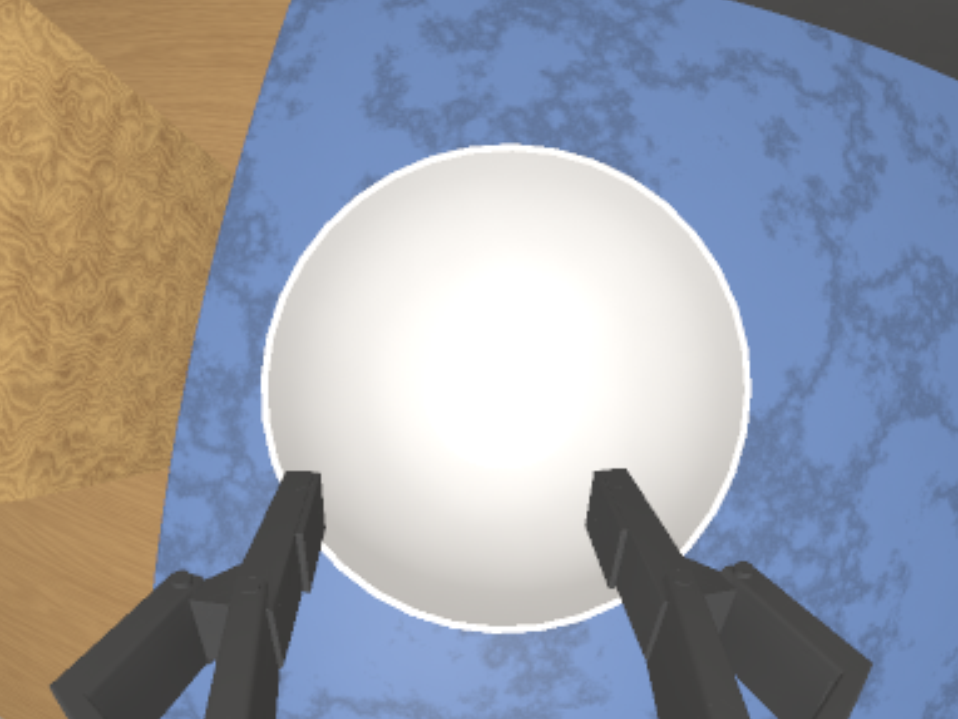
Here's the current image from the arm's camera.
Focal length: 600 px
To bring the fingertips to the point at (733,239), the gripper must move 153 mm to the right, 51 mm up and 145 mm forward.
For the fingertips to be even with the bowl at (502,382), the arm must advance 125 mm.
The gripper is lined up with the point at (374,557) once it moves 29 mm to the left and 68 mm down.
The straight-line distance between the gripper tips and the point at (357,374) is 126 mm.
